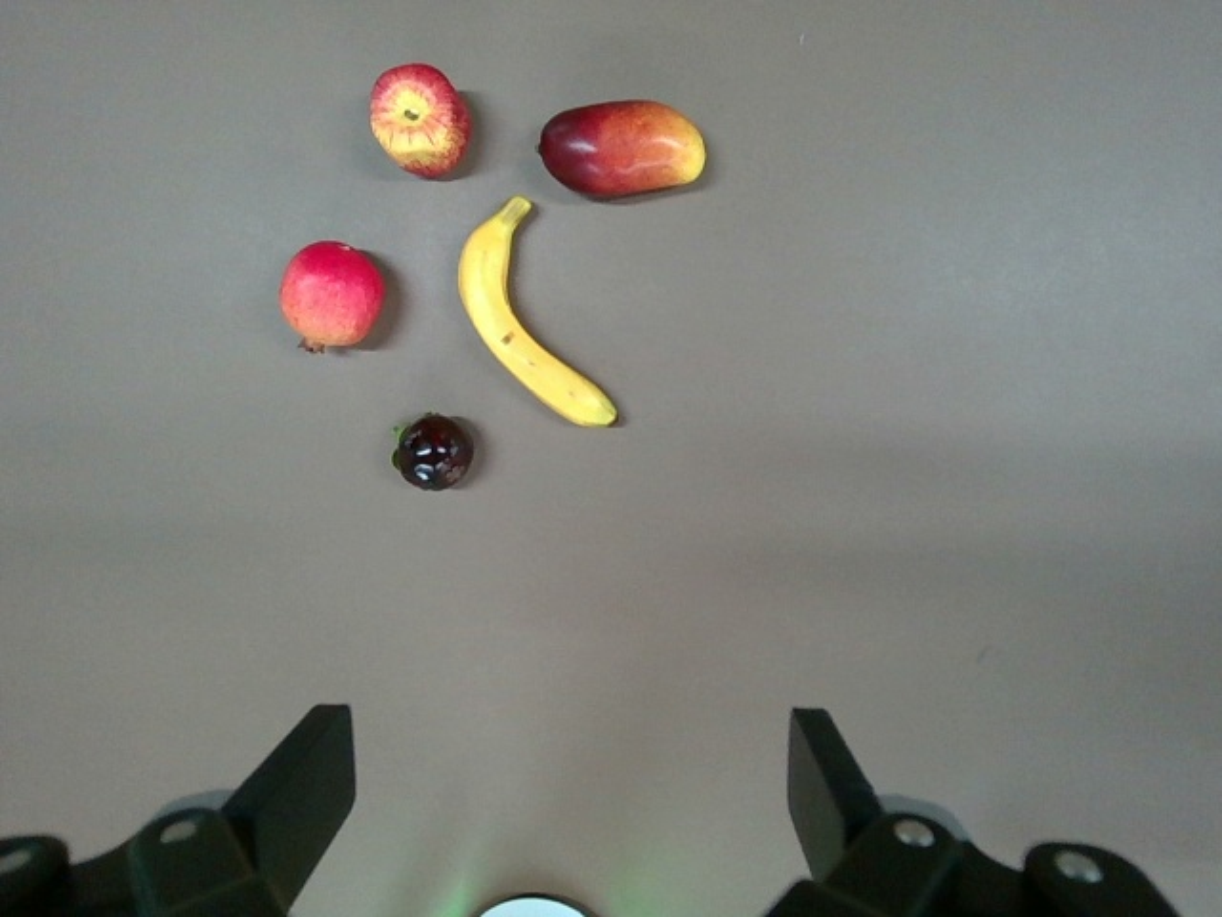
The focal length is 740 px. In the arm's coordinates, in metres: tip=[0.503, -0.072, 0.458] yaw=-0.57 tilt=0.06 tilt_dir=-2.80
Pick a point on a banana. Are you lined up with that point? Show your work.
Banana: at (541, 371)
Where the gripper would land: (626, 463)
Offset right in the picture ≈ -0.064 m
Offset up in the picture ≈ 0.080 m
Picture right, in the arm's axes = (cos(yaw), sin(yaw)) = (cos(-0.57), sin(-0.57)) = (0.842, -0.540)
Picture up, in the arm's axes = (-sin(yaw), cos(yaw)) = (0.540, 0.842)
Move = offset right × picture right + offset up × picture up = -0.064 × (0.842, -0.540) + 0.080 × (0.540, 0.842) = (-0.011, 0.102) m
Goal = tip + move = (0.503, -0.072) + (-0.011, 0.102) = (0.492, 0.030) m
Length of the move = √((-0.011)² + 0.102²) = 0.103 m
Lined up (within 0.02 m)? 0.103 ≥ 0.02, so no
